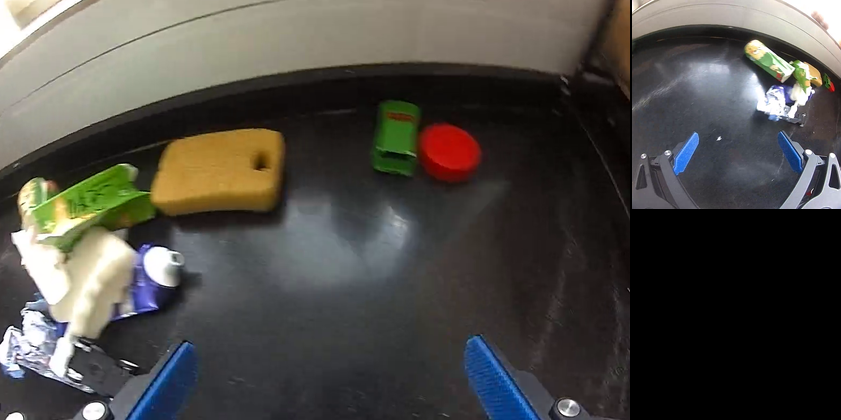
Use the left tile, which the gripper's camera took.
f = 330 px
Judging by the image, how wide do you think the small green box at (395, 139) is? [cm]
Around 3.4 cm.
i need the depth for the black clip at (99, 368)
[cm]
Around 19.9 cm.
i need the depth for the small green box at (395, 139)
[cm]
Around 24.3 cm.
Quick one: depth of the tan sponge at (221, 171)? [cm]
Around 23.2 cm.
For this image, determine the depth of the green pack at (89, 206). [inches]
Around 7.9 in.
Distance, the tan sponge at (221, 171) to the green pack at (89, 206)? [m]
Around 0.110 m.
